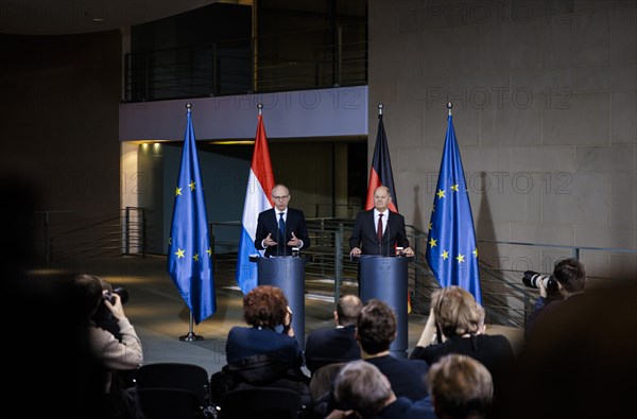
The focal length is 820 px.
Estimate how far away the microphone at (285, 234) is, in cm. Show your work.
Opposite edges: (283, 213), (282, 255)
Physical size across the view ≈ 37.0 cm
Apparent size = √((283 - 282)² + (255 - 213)²) = 42 px
Distance = focal length · physical size / apparent size = 820 · 37.0 / 42 = 722.4 cm
